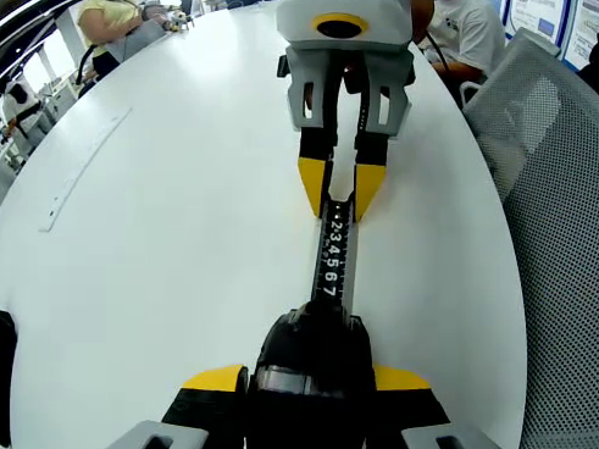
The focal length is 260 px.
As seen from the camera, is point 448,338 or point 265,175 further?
point 265,175

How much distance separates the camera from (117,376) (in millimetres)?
151

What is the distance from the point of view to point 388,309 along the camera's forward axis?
167 mm

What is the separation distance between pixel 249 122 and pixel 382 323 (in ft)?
0.89

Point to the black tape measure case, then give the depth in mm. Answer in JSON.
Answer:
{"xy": [310, 393], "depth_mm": 71}

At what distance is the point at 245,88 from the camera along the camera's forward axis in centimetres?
36.8

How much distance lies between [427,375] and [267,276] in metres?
0.14

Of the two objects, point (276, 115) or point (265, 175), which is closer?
point (265, 175)

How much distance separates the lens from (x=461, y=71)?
2.399 feet

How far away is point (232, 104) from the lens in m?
0.34

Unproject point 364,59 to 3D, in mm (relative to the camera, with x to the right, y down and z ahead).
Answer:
(42, -115, 147)

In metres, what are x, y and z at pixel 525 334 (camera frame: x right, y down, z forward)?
(0.185, 0.085, 0.135)

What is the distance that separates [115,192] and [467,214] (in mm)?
403

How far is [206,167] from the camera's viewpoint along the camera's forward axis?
0.872 ft

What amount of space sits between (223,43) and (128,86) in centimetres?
29.6

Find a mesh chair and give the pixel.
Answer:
(589, 270)

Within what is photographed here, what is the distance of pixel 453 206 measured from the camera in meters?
0.21

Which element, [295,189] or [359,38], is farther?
[295,189]

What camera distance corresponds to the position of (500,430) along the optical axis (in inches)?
3.91
